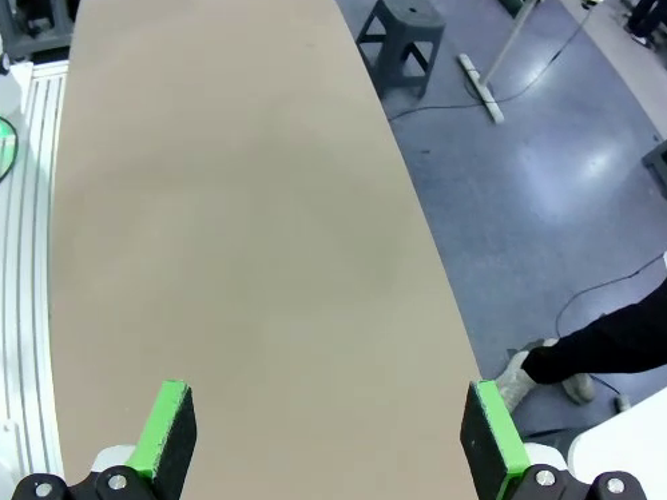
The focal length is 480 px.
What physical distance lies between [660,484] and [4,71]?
4.969 feet

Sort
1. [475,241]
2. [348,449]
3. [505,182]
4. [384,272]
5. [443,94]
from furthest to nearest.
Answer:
1. [443,94]
2. [505,182]
3. [475,241]
4. [384,272]
5. [348,449]

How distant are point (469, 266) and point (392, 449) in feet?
4.491

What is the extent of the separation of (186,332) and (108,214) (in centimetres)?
22.3

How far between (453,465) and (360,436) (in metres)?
0.145

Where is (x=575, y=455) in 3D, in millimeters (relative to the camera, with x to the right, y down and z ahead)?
(395, 326, 667)

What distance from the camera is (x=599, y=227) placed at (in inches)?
86.56

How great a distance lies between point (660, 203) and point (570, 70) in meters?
1.077

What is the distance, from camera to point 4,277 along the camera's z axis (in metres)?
0.720

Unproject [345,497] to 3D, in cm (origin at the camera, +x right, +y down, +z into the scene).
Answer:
(1.8, 31.9, 56.9)

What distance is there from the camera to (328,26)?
39.49 inches

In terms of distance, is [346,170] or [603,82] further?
[603,82]

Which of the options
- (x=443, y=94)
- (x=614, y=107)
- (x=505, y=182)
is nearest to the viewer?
(x=505, y=182)

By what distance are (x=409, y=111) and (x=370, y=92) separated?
1.383 meters

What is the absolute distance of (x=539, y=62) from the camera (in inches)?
109.84

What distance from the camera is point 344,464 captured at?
0.590 meters

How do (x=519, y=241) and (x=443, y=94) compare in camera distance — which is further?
(x=443, y=94)

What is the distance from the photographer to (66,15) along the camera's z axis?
5.688 feet

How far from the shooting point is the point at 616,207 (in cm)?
230.9

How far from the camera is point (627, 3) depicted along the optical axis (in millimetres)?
4064

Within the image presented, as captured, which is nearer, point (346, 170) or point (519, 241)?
point (346, 170)

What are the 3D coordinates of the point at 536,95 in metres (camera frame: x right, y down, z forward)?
(1.198, -0.912, 2.591)

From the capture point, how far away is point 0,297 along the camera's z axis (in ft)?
2.305
